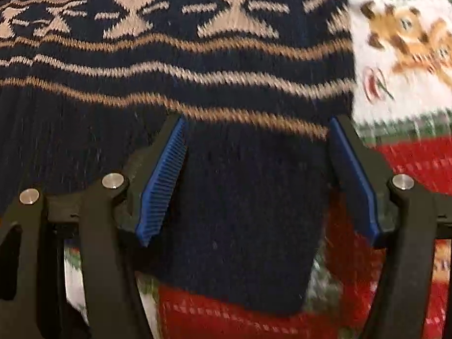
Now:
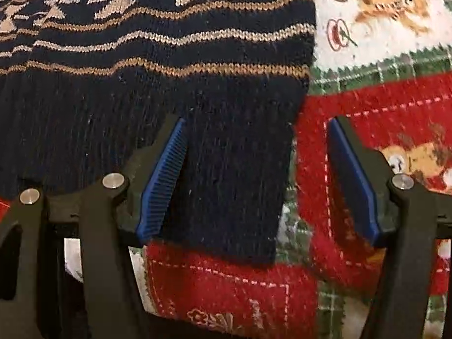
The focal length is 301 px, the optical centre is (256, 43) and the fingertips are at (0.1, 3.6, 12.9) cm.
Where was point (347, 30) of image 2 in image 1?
[384, 81]
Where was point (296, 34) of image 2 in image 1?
[336, 91]
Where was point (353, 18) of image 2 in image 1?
[390, 69]
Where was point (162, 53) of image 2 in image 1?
[184, 90]
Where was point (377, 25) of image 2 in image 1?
[414, 78]
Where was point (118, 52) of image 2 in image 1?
[132, 82]
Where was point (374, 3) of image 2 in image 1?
[411, 54]
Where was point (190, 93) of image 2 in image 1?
[216, 138]
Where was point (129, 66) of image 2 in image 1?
[146, 103]
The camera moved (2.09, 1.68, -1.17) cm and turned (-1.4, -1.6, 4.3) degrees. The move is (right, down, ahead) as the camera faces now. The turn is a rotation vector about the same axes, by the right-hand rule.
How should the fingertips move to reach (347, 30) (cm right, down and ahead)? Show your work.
In image 1: (384, 81)
Lens distortion: too large to triangulate
Depth ~ 14.1 cm
Right of the camera = (x - centre x) * depth / focal length = (347 - 256) * 14.1 / 301 = 4.3 cm
Down from the camera = (y - centre y) * depth / focal length = (30 - 43) * 14.1 / 301 = -0.6 cm
From the fingertips = (right, down, depth) - fingertips = (4.3, -0.6, 14.1) - (0.1, 3.6, 12.9) = (4.2, -4.2, 1.2) cm
Between the fingers? no
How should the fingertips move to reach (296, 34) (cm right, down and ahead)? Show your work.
In image 1: (336, 91)
Lens distortion: small
With the camera's turn undone = (336, 91) rotated by (1.4, 1.6, -4.3) degrees = (348, 77)
Disparity in x = 348 - 296 = 52 px
Pixels from centre = 348 - 256 = 92 px
Depth = (focal length * move right - pixels from centre * move ahead) / disparity = (301 * 2.09 - 92 * (-1.17)) / 52 = (629.09 - (-107.64)) / 52 = 736.73 / 52 = 14.2 cm
Right of the camera = (x - centre x) * depth / focal length = (296 - 256) * 14.2 / 301 = 1.9 cm
Down from the camera = (y - centre y) * depth / focal length = (34 - 43) * 14.2 / 301 = -0.4 cm
From the fingertips = (right, down, depth) - fingertips = (1.9, -0.4, 14.2) - (0.1, 3.6, 12.9) = (1.8, -4.0, 1.3) cm
Between the fingers? no
